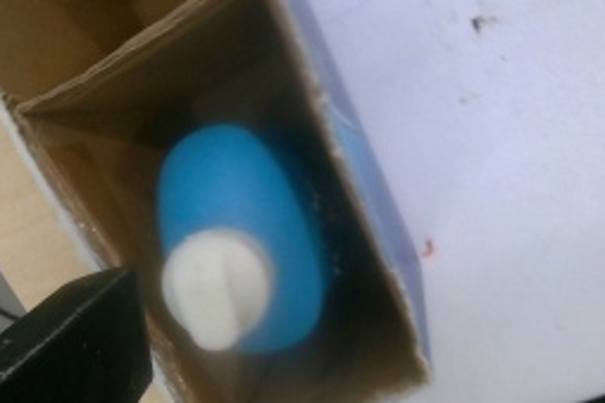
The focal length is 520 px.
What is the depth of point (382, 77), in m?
0.311
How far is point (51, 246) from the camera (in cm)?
39.2
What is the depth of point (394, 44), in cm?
30.5
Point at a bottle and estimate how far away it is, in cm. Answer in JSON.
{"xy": [241, 237], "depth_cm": 15.4}
